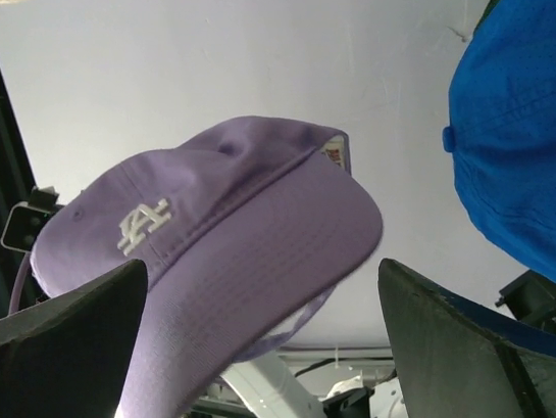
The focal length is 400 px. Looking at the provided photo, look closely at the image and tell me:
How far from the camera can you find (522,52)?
0.171 metres

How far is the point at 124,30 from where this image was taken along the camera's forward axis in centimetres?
67.7

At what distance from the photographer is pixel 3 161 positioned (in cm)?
188.9

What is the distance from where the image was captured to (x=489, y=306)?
28.54 inches

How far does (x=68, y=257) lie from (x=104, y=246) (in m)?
0.027

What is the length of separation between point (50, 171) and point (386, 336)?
0.733 m

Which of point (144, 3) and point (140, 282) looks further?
point (144, 3)

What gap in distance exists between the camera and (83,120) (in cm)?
73.7

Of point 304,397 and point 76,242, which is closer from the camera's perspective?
point 76,242

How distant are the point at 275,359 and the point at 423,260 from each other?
0.377 m

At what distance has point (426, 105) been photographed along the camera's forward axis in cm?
64.9

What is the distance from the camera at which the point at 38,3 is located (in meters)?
0.682

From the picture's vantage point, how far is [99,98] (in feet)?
2.362

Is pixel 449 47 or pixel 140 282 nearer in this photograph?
pixel 140 282

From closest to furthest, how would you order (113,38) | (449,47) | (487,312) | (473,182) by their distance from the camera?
1. (487,312)
2. (473,182)
3. (449,47)
4. (113,38)

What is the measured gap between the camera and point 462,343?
85 millimetres

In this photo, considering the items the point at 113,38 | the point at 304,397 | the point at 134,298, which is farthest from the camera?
the point at 113,38

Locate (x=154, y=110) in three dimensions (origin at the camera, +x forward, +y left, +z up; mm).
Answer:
(714, 222, 176)

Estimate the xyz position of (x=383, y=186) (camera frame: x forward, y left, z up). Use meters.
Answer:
(0.697, -0.182, 0.039)

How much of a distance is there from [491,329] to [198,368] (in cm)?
10.6

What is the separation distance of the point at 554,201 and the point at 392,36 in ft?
1.727

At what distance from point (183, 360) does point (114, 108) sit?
670 mm

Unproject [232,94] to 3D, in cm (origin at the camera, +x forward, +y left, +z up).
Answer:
(68.7, 7.9, 19.6)
